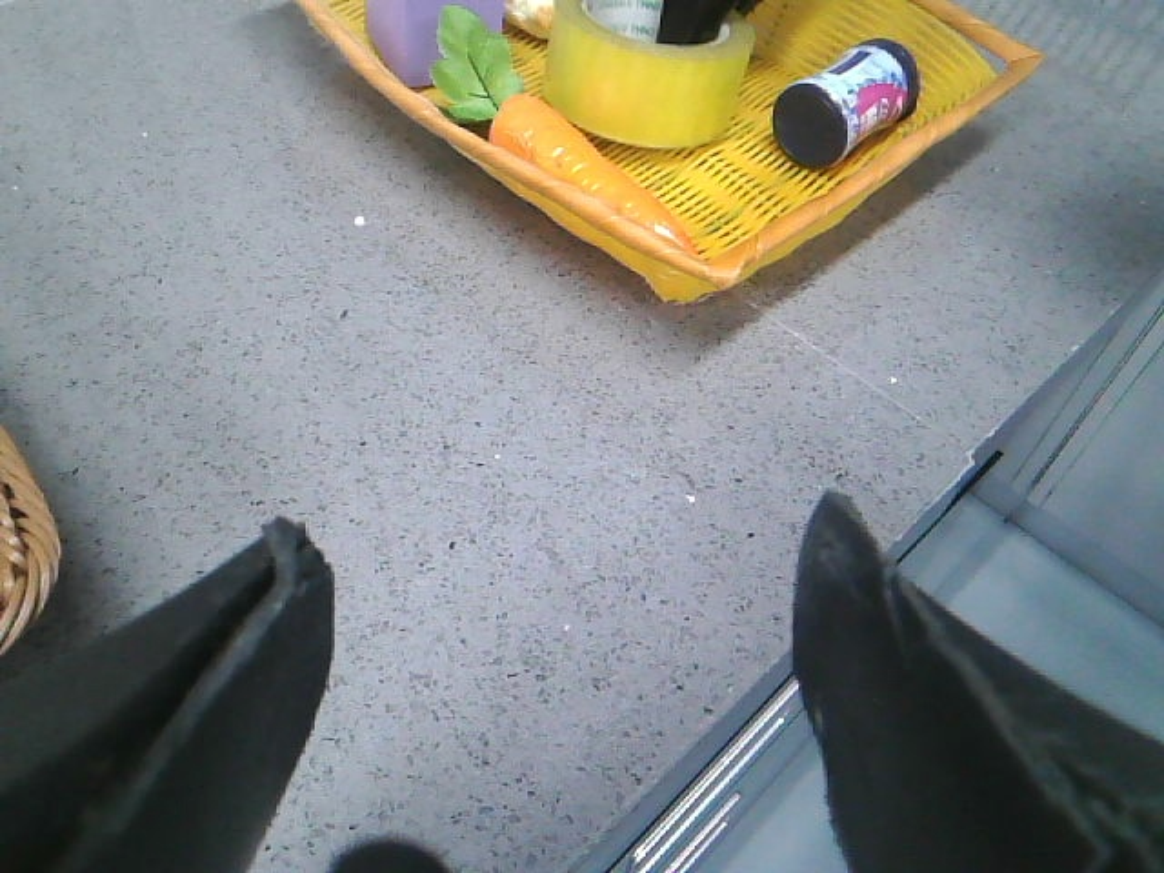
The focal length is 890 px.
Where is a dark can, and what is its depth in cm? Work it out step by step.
Location: (826, 113)
Endpoints: (780, 146), (913, 59)
Size in the image = √((913 - 780)² + (146 - 59)²) = 159 px
Real size ≈ 8.6 cm
Depth = focal length · real size / size in the image = 890 · 8.6 / 159 = 48.1 cm
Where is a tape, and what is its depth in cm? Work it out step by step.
Location: (632, 91)
Endpoints: (545, 66), (739, 87)
Size in the image = √((739 - 545)² + (87 - 66)²) = 195 px
Real size ≈ 10.6 cm
Depth = focal length · real size / size in the image = 890 · 10.6 / 195 = 48.4 cm
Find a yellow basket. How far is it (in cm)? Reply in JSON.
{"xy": [746, 200], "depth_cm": 47.5}
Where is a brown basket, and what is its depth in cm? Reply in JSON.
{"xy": [30, 544], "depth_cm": 25.6}
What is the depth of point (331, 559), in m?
0.331
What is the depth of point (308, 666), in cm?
10.0
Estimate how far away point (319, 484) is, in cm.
35.3
